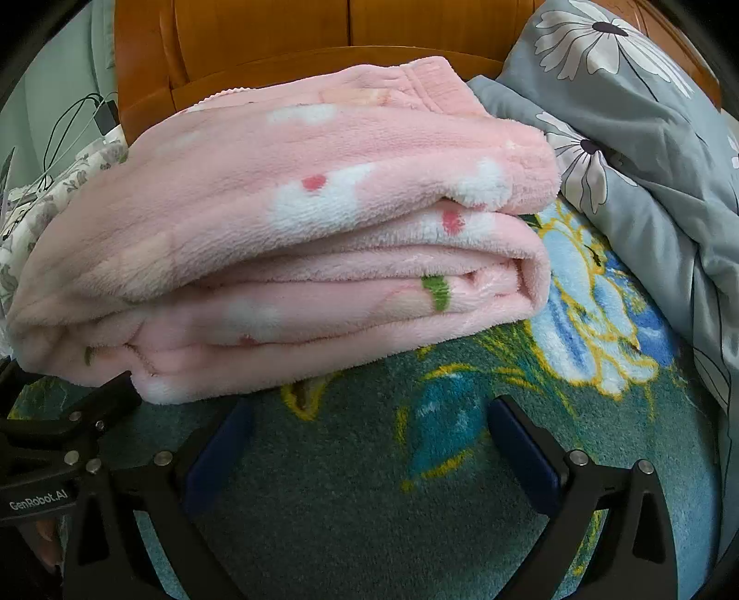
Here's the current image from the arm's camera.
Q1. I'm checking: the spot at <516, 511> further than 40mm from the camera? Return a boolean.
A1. True

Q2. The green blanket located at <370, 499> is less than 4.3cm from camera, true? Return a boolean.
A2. False

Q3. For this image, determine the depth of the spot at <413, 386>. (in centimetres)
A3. Around 12.4cm.

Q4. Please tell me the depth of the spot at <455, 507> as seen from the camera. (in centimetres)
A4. Around 8.9cm.

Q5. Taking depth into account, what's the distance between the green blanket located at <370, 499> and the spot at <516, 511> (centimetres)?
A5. Around 6.2cm.

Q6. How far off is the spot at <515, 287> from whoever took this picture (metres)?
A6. Around 0.121m.

